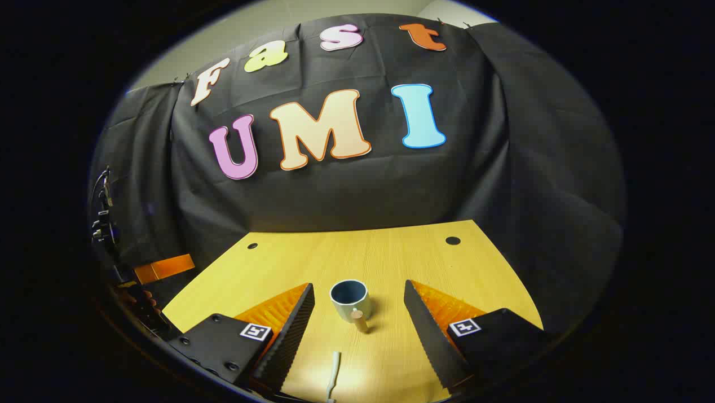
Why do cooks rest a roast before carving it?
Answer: To help it keep its juices.
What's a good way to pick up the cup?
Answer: Grip it gently and keep it upright.
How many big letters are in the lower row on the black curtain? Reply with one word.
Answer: Three
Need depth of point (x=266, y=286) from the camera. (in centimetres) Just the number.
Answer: 44.9
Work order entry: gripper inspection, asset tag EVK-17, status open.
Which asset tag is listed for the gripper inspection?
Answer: The asset tag listed is EVK-17.
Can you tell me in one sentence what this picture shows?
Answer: A fisheye view shows a gripper's two jaws over a wooden table with a cup on it, in front of a black curtain decorated with colourful letters.
